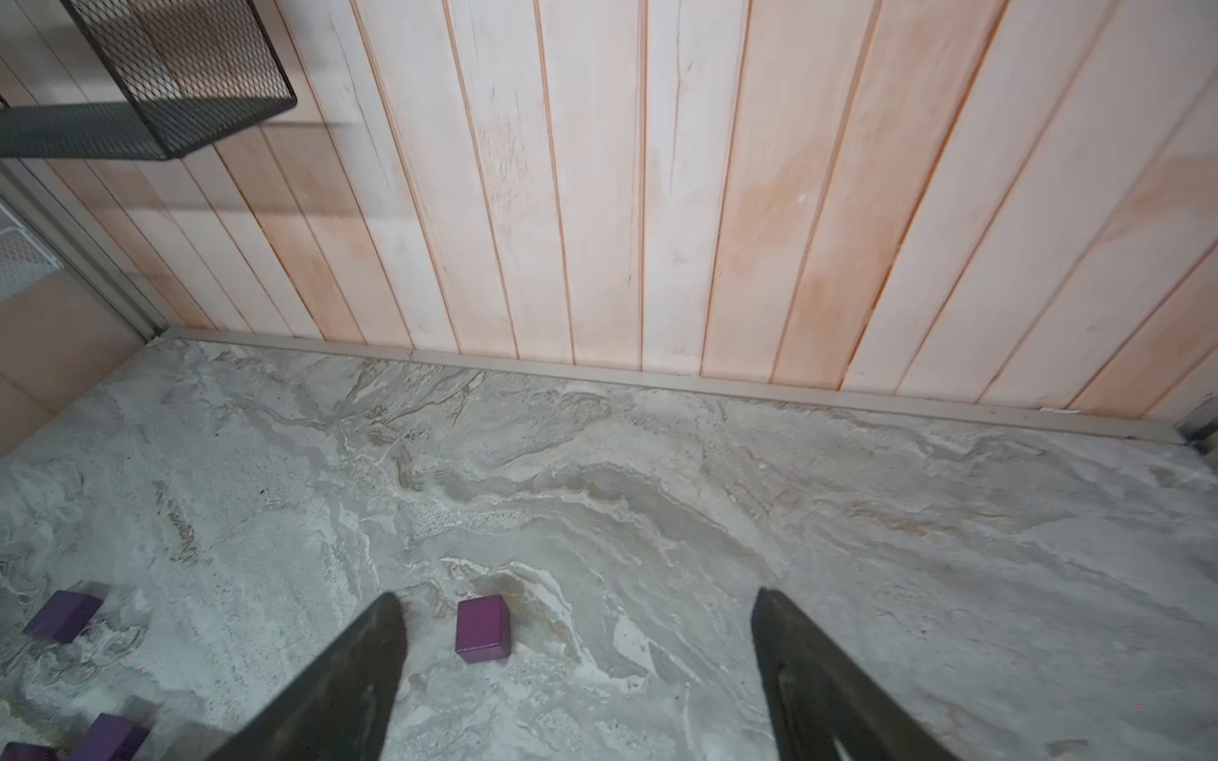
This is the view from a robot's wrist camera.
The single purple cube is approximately 36 mm in width.
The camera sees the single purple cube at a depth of 280 mm.
